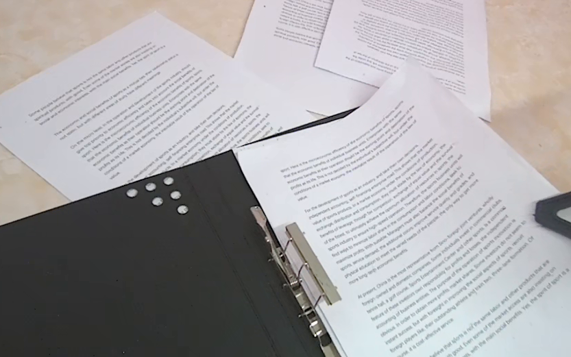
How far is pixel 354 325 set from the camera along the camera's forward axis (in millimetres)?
343

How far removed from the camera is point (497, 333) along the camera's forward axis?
0.352 meters

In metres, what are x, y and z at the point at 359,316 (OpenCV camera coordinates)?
(0.058, 0.100, 0.348)

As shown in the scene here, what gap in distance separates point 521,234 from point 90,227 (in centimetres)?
37.3

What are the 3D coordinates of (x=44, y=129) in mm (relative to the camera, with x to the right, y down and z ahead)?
(-200, -38, 418)

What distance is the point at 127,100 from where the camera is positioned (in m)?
0.449

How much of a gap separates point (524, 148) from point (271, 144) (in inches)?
11.13

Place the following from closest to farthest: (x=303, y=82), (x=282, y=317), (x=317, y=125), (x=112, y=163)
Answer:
(x=282, y=317), (x=112, y=163), (x=317, y=125), (x=303, y=82)

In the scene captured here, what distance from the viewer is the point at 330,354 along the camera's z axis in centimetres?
32.9

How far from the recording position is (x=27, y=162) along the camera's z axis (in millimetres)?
398

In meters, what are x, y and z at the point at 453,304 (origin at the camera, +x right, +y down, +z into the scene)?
(0.139, 0.097, 0.363)

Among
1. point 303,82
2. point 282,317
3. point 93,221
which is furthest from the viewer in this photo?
point 303,82

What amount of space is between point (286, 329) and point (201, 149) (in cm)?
17.4

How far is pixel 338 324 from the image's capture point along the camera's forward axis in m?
0.343

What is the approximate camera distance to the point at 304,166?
1.400 feet

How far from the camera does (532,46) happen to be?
1.985ft

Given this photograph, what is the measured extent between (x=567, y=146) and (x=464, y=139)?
13.3cm

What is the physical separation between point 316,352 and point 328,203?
124 mm

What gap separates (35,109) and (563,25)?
689 mm

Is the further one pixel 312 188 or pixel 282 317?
pixel 312 188

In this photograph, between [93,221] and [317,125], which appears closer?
[93,221]

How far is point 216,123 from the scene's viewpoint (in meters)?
0.448

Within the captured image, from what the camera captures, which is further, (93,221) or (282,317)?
(93,221)
